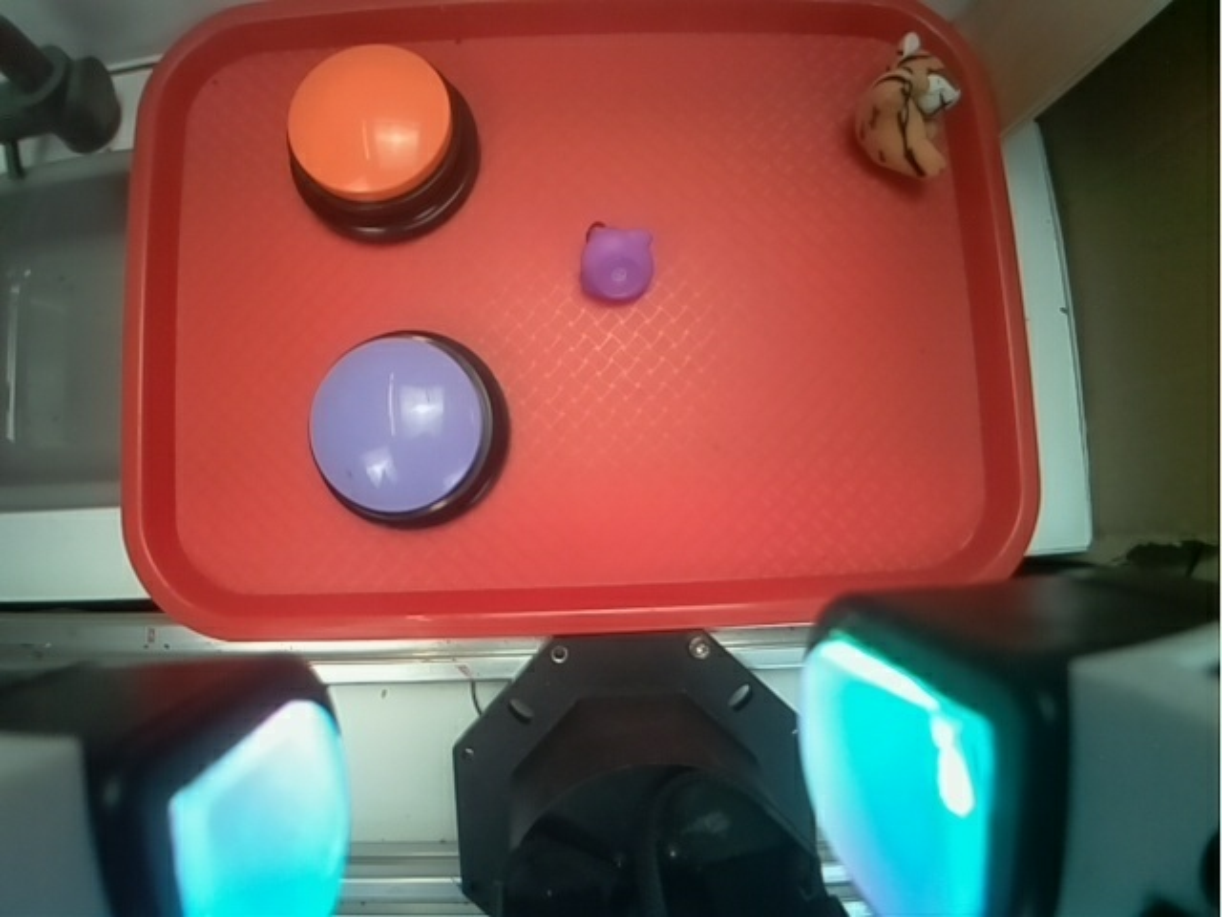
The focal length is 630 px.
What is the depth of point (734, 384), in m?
0.287
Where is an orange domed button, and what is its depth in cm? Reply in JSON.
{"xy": [371, 123], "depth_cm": 25.6}
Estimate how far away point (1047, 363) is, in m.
0.295
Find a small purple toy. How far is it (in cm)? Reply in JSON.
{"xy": [617, 262], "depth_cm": 26.5}
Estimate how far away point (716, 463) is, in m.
0.285
